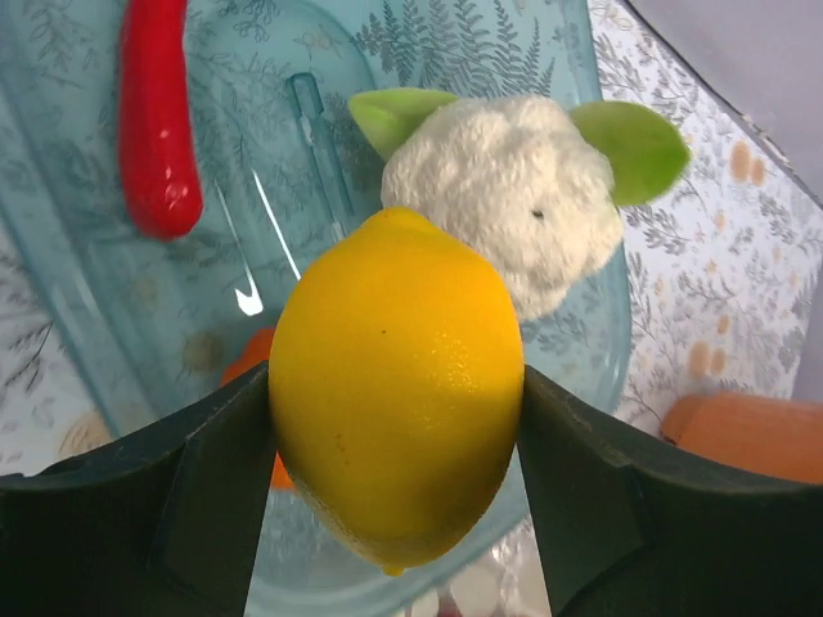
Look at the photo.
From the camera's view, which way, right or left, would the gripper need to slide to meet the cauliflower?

Right.

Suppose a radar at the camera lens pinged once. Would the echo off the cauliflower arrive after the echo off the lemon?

Yes.

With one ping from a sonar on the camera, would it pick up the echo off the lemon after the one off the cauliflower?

No.

